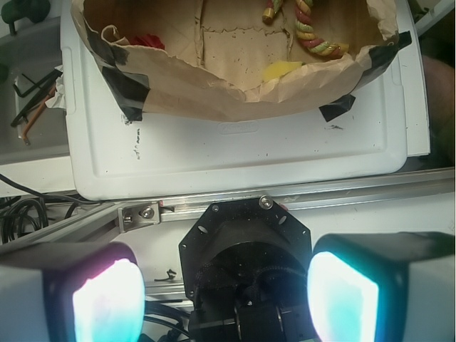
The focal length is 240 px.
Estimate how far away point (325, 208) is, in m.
0.272
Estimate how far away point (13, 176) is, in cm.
29.5
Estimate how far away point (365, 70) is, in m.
0.166
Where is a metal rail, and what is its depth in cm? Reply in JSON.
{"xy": [191, 209], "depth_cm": 27.8}
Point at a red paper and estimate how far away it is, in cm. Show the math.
Position in the image: (145, 40)
Edge pixels: (131, 38), (161, 42)
Apparent span = √((161 − 131)² + (42 − 38)²) = 30 px
Actual span ≈ 3.7 cm
Distance from the camera = focal length × actual span ÷ apparent span = 240 × 3.7 ÷ 30 = 29.6 cm
